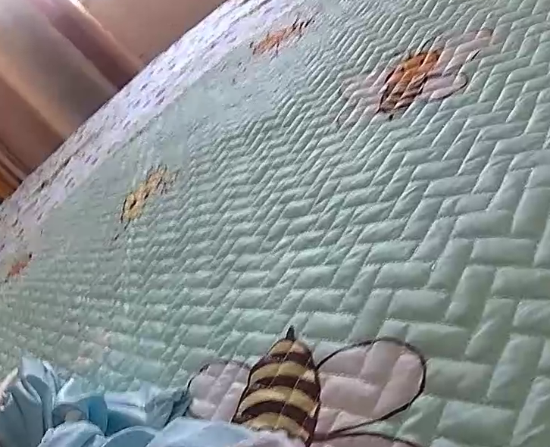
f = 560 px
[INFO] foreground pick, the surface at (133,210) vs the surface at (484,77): the surface at (484,77)
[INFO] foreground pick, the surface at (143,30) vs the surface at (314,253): the surface at (314,253)
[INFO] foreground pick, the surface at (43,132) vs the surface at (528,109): the surface at (528,109)
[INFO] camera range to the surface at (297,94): 562 millimetres
